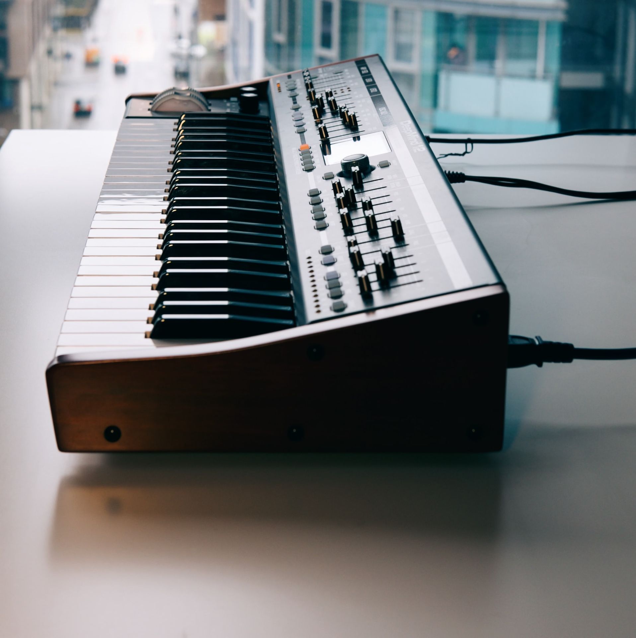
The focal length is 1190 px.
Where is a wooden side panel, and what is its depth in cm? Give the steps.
Position in the image: (305, 390)
Endpoints: (53, 413), (503, 371)
Size in the image = sqrt((503 - 53)^2 + (413 - 371)^2) = 452 px
Actual size ≈ 27.6 cm
Depth = focal length * actual size / size in the image = 1190 * 27.6 / 452 = 72.7 cm
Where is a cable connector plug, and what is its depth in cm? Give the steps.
Position in the image: (537, 351)
Endpoints: (508, 350), (573, 353)
Size in the image = sqrt((573 - 508)^2 + (353 - 350)^2) = 65 px
Actual size ≈ 4.4 cm
Depth = focal length * actual size / size in the image = 1190 * 4.4 / 65 = 80.6 cm
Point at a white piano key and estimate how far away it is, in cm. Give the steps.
Position in the image: (94, 349)
Endpoints: (55, 351), (153, 344)
Size in the image = sqrt((153 - 55)^2 + (351 - 344)^2) = 98 px
Actual size ≈ 6.1 cm
Depth = focal length * actual size / size in the image = 1190 * 6.1 / 98 = 74.1 cm
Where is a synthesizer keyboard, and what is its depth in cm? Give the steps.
Position in the image: (279, 279)
Endpoints: (75, 282), (502, 282)
Size in the image = 502 - 75 = 427 px
Actual size ≈ 27.4 cm
Depth = focal length * actual size / size in the image = 1190 * 27.4 / 427 = 76.4 cm
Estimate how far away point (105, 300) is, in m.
0.795
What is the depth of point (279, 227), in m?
0.888
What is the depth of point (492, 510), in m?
0.733
